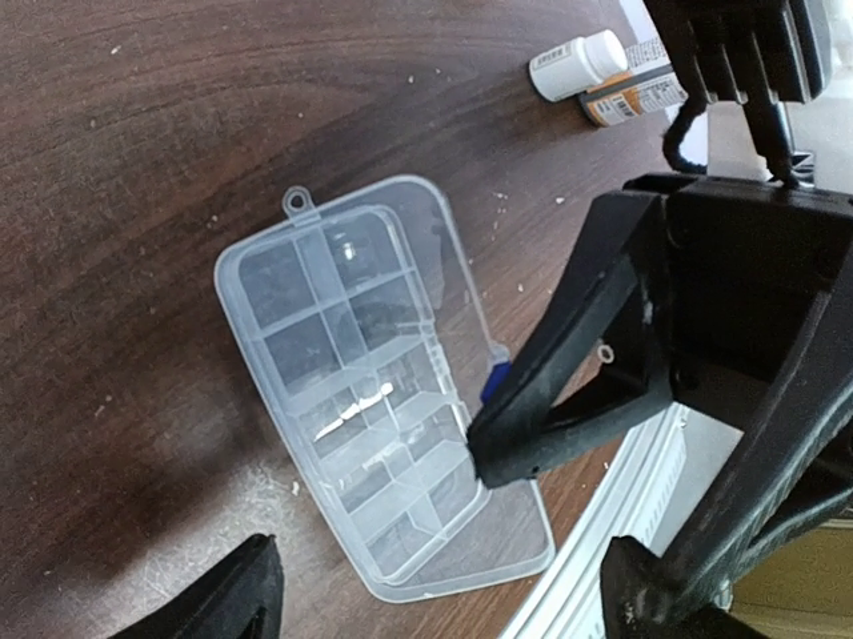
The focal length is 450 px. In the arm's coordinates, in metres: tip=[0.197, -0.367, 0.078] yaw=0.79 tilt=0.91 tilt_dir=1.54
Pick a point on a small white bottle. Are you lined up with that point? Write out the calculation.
Small white bottle: pixel (581, 63)
Where the gripper would land if it went straight down: (306, 504)
Gap right in the picture ≈ 0.134 m
Gap up in the picture ≈ 0.236 m
Picture right, in the arm's axes = (cos(yaw), sin(yaw)) = (cos(0.79), sin(0.79)) = (0.704, 0.710)
Picture up, in the arm's axes = (-sin(yaw), cos(yaw)) = (-0.710, 0.704)
Move = gap right · picture right + gap up · picture up = 0.134 · (0.704, 0.710) + 0.236 · (-0.710, 0.704) = (-0.073, 0.261) m
New position = tip + move = (0.197, -0.367) + (-0.073, 0.261) = (0.124, -0.106) m
Distance to move = √((-0.073)² + 0.261²) = 0.271 m
Lined up (within 0.02 m)? 0.271 ≥ 0.02, so no
